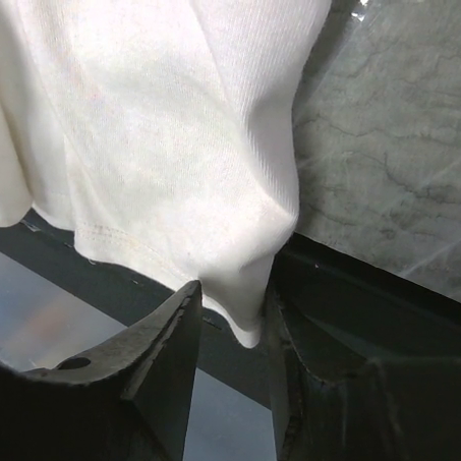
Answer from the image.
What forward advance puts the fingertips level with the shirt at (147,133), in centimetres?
About 2.2 centimetres.
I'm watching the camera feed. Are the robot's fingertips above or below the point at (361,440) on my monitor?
Above.
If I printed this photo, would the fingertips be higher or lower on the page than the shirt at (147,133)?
Lower.
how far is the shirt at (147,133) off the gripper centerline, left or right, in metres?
0.025 metres to the left.
